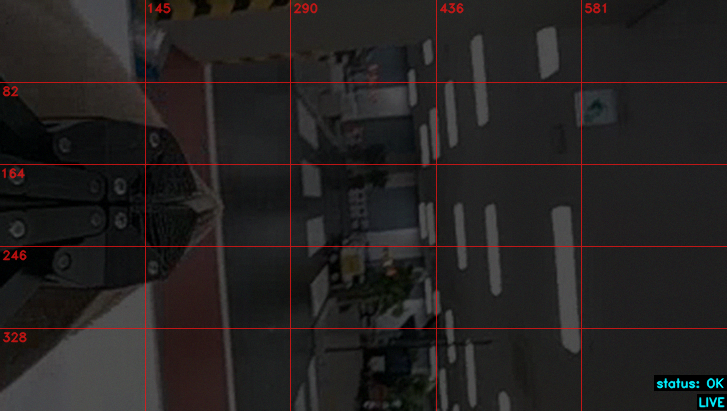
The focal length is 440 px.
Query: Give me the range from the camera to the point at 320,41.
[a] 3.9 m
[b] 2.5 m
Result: b
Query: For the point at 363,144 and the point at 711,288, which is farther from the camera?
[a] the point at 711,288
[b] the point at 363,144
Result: b
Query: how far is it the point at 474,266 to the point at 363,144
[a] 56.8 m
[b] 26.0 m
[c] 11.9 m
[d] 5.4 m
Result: d
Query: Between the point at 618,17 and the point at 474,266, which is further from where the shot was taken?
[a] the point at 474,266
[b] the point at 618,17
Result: a
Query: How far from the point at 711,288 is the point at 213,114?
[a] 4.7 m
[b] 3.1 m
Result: b
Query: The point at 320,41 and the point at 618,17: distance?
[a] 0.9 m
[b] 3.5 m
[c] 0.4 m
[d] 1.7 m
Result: d
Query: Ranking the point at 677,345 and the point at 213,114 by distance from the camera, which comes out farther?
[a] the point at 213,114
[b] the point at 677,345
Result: a
